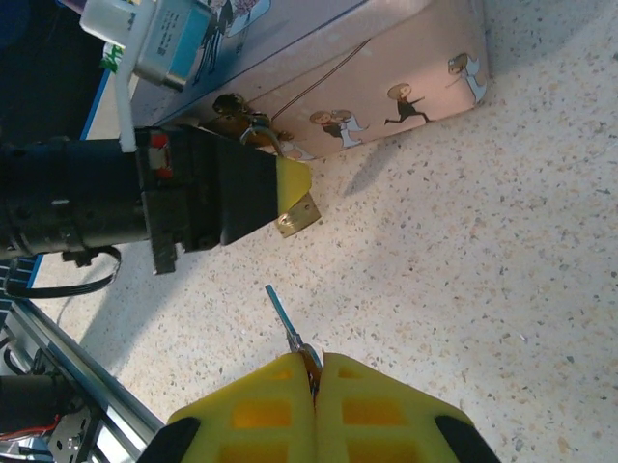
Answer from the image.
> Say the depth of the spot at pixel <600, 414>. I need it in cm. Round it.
15
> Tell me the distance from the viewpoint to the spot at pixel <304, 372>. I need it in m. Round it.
0.08
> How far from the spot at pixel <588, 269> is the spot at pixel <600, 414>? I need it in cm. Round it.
6
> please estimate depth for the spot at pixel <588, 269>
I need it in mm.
164
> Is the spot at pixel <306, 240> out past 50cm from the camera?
no
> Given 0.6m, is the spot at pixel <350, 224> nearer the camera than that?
yes
